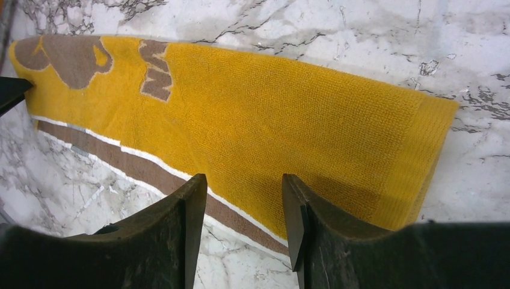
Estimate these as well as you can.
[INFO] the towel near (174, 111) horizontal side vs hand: left
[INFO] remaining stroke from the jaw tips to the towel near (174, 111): 8.4 cm
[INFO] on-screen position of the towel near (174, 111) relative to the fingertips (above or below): above
